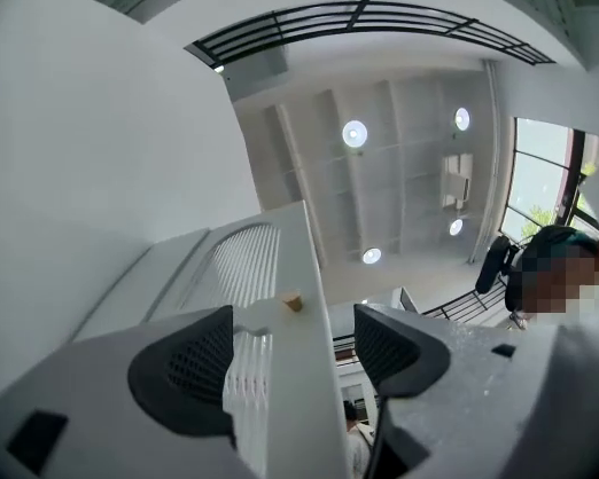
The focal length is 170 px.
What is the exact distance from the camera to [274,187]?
451.4 cm

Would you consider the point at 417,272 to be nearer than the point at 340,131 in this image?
No

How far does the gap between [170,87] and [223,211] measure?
2.703 ft

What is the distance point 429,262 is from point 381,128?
4.684 meters

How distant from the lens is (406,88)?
2847 millimetres

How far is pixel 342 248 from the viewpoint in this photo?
5.476 m

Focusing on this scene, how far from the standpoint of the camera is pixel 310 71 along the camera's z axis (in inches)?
89.92

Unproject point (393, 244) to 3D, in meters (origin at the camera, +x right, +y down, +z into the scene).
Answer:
(3.015, 0.203, 5.242)

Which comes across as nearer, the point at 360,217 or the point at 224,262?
the point at 224,262

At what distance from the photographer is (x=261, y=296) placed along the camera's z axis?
219 mm

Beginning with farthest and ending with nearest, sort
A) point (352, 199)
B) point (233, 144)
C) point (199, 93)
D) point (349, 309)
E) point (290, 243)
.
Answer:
point (349, 309)
point (352, 199)
point (233, 144)
point (199, 93)
point (290, 243)

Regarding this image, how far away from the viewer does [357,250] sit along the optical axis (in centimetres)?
548.3

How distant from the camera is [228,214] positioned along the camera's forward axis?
112.6cm

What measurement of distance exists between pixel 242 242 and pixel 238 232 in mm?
63

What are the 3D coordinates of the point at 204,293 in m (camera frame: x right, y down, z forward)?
(-0.153, 0.092, 0.258)

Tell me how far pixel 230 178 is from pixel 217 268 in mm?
1170

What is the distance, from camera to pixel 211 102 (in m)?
1.134

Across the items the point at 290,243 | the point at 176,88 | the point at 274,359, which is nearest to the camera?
the point at 274,359

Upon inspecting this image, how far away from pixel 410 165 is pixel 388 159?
657 millimetres

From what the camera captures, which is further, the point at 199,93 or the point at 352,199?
the point at 352,199

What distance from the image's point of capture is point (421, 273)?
5160 mm

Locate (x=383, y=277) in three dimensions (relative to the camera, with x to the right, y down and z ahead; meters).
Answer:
(2.782, 1.303, 5.417)

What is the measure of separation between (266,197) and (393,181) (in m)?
3.488
